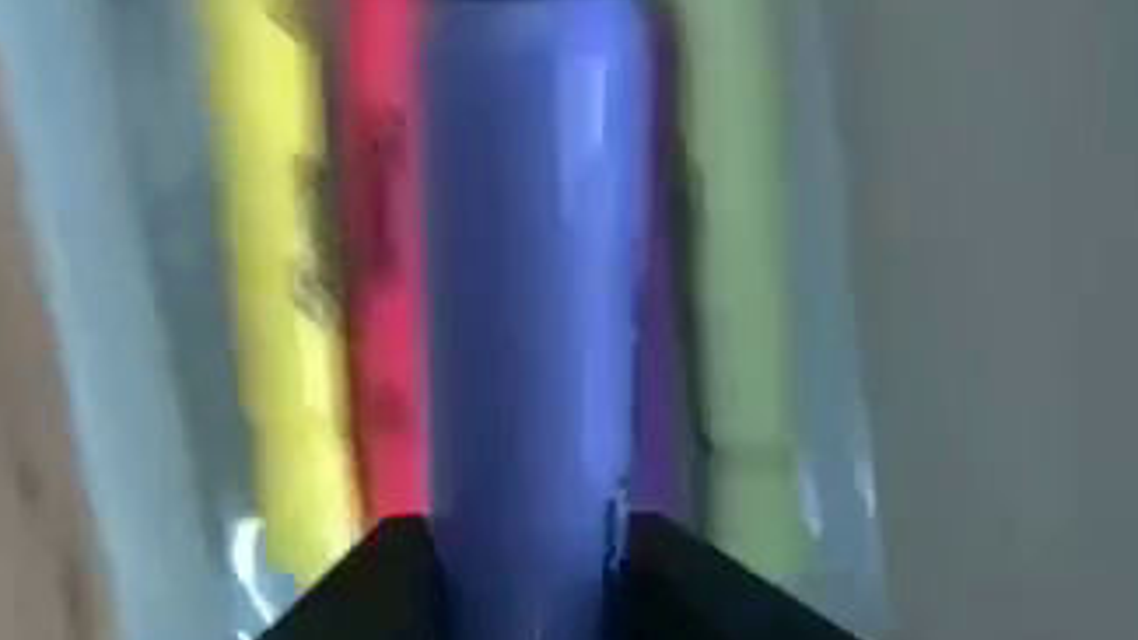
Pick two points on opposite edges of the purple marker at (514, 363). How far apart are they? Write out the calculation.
Real size ≈ 1.6 cm
Edge pixels: (432, 363), (632, 363)
Apparent size = 632 - 432 = 200 px
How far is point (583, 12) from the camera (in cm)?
8.5
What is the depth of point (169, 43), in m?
0.19
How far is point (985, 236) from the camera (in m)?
0.20
